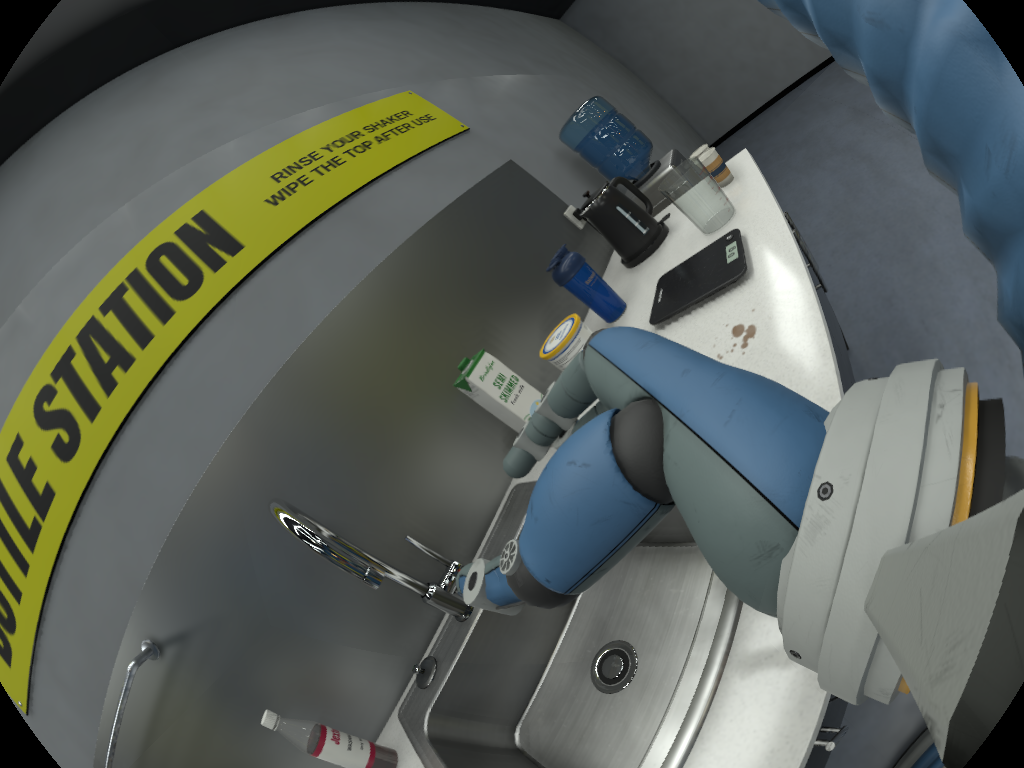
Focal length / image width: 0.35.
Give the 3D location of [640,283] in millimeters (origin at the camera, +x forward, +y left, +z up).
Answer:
(826, -320, 250)

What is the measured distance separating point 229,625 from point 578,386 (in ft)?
2.224

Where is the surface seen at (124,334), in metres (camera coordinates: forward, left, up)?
(0.389, 0.748, 0.095)

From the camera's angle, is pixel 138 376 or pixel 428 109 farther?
pixel 428 109

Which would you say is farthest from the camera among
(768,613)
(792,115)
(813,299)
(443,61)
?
(792,115)

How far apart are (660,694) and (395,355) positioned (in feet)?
2.427

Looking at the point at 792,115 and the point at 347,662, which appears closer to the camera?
the point at 347,662

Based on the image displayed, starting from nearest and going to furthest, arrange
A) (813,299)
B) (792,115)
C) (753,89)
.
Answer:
(813,299)
(792,115)
(753,89)

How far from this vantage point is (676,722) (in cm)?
16.9

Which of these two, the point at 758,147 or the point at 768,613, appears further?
the point at 758,147

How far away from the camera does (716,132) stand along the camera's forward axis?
369.3 cm

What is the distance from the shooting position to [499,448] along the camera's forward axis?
746mm

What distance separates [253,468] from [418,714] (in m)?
0.502

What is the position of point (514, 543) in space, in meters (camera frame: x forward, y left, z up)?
(0.144, -0.001, -0.069)

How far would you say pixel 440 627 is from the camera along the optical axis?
0.552 metres

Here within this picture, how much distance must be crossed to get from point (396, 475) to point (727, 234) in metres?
0.774

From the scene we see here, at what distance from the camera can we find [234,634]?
0.367 meters

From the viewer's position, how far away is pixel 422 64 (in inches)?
43.64

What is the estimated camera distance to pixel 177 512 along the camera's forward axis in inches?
15.29

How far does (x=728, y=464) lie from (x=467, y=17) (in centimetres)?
319.0

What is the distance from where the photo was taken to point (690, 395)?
0.098 meters

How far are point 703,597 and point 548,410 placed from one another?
15.26 inches

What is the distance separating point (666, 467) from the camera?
0.098m
